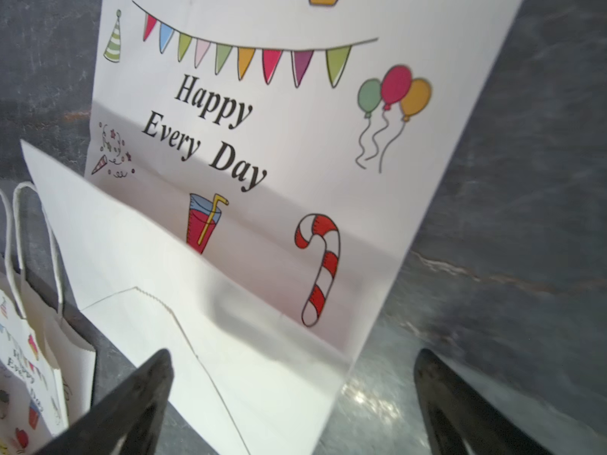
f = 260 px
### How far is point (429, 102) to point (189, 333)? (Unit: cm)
15

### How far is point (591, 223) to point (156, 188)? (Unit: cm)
19

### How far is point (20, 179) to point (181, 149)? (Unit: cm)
23

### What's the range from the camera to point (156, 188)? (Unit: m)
0.15

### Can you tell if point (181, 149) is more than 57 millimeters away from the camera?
yes

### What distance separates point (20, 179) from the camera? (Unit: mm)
235

